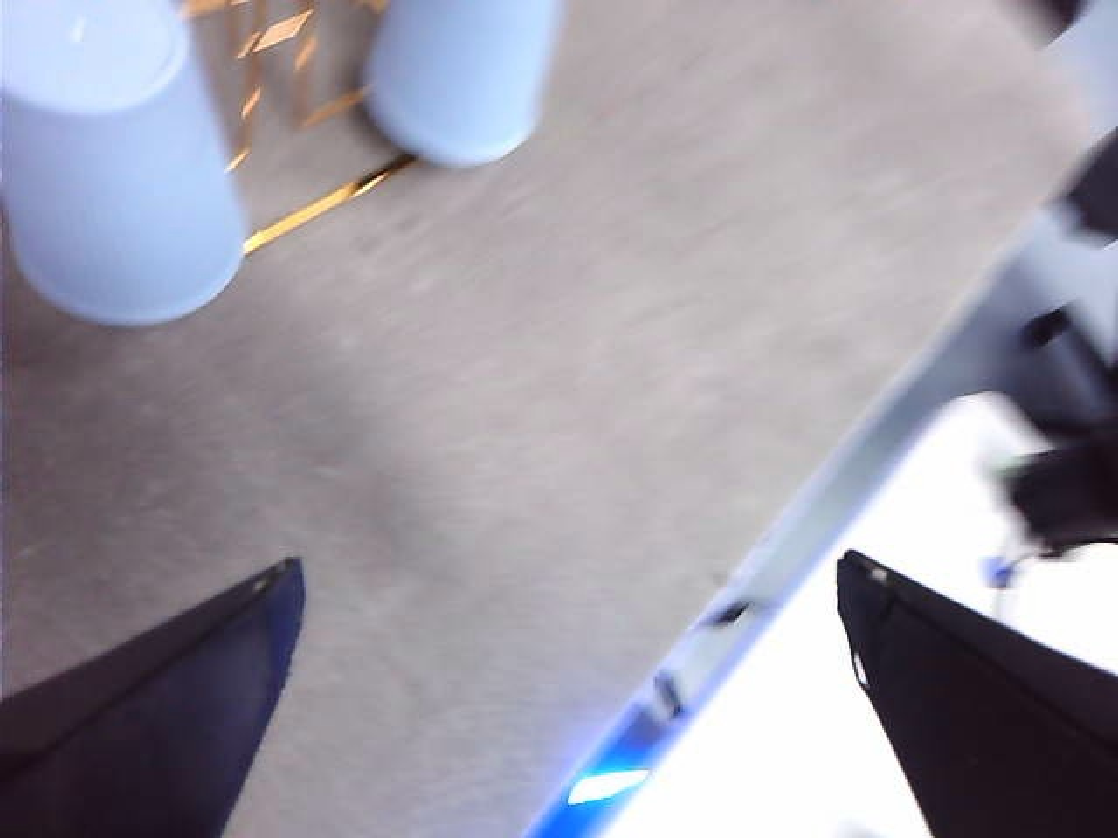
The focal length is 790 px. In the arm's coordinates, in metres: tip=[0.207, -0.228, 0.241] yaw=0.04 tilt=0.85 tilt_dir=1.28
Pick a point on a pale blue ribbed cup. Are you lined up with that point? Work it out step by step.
Pale blue ribbed cup: pixel (126, 219)
Going straight down, the gripper lands at: (383, 708)
Error right in the picture ≈ -0.110 m
Error up in the picture ≈ 0.142 m
Picture right, in the arm's axes = (cos(yaw), sin(yaw)) = (cos(0.04), sin(0.04)) = (0.999, 0.040)
Picture up, in the arm's axes = (-sin(yaw), cos(yaw)) = (-0.040, 0.999)
Move = error right · picture right + error up · picture up = -0.110 · (0.999, 0.040) + 0.142 · (-0.040, 0.999) = (-0.116, 0.137) m
Target = tip + move = (0.207, -0.228) + (-0.116, 0.137) = (0.091, -0.091) m
Length of the move = √((-0.116)² + 0.137²) = 0.180 m
Lined up (within 0.02 m)? 0.180 ≥ 0.02, so no
